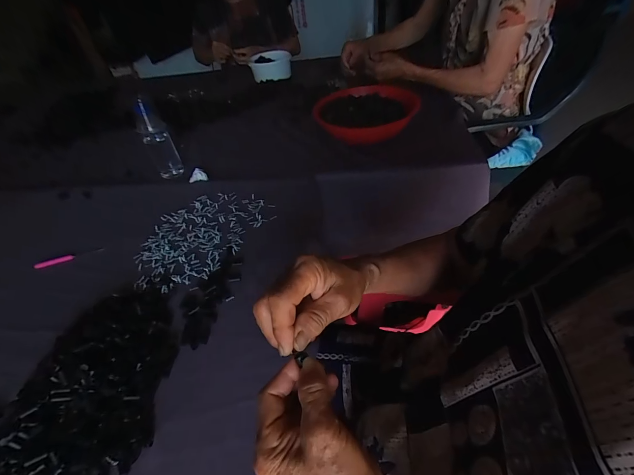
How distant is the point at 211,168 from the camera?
3.124 ft

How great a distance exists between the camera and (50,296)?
49.6 cm

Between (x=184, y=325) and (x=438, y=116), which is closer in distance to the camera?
(x=184, y=325)

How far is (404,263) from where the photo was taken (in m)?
0.350

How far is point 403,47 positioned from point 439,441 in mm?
1106

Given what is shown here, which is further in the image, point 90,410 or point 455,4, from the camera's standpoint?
point 455,4

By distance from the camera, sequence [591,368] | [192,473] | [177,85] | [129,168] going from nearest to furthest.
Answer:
[591,368]
[192,473]
[129,168]
[177,85]

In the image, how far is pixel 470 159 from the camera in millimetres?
892

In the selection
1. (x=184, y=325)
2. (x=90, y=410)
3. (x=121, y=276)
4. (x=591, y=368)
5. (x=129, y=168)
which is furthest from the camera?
(x=129, y=168)

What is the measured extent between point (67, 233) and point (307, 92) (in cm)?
79.1

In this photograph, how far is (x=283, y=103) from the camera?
1025 mm

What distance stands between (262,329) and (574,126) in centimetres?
217.4

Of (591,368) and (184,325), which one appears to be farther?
(184,325)

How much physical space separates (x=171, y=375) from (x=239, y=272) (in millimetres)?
167

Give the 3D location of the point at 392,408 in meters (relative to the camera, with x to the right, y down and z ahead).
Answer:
(0.082, 0.186, 0.331)

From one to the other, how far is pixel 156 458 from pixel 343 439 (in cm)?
25.1

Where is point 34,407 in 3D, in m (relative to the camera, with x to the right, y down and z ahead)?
(-0.314, 0.189, 0.338)

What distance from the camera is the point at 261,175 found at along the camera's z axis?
38.00 inches

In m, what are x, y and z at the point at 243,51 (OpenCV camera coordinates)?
(-0.312, -0.795, 1.298)

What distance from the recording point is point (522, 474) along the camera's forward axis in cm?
18.0

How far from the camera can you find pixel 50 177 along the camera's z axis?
82.0cm

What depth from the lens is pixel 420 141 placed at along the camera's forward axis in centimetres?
86.6
